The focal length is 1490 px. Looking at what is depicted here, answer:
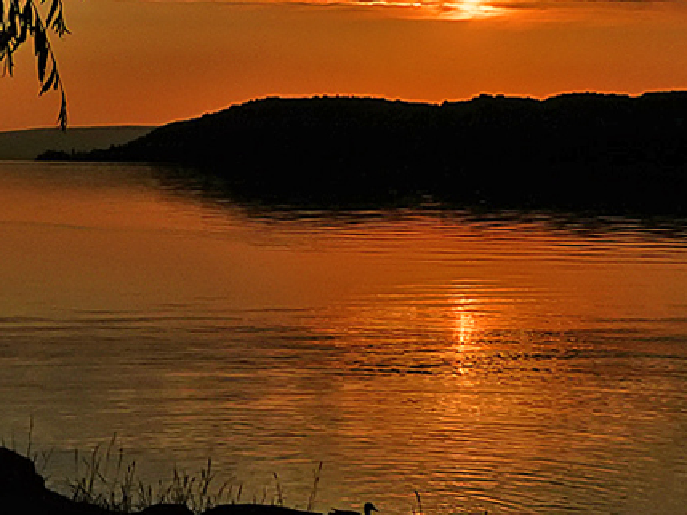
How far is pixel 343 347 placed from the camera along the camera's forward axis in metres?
24.9

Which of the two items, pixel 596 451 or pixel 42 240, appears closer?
pixel 596 451

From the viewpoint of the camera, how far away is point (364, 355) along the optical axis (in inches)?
953

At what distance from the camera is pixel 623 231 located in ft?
167

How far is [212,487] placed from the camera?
541 inches

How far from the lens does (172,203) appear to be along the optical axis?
7637 cm

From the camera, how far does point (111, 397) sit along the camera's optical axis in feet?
62.7

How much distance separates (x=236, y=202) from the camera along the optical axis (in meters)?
76.4

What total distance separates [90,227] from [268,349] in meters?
30.1

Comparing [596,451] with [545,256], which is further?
[545,256]

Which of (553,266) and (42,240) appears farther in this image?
(42,240)

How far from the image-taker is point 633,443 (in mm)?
17582

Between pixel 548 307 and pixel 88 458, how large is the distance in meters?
17.3

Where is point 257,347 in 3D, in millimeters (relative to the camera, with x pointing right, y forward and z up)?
(-1439, 24686, -1504)

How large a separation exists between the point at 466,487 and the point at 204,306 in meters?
16.5

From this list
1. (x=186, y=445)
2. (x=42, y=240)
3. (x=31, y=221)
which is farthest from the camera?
(x=31, y=221)

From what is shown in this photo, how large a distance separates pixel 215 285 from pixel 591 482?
20019mm

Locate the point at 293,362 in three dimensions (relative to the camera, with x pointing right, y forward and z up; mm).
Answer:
(-771, 23025, -1624)

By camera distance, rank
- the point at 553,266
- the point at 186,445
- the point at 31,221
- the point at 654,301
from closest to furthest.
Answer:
the point at 186,445
the point at 654,301
the point at 553,266
the point at 31,221

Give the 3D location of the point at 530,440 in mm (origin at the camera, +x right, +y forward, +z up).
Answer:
(2182, 17471, -2139)

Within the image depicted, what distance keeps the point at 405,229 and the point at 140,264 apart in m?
15.9

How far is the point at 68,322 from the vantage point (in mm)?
26965

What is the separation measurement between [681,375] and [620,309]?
7.82 metres
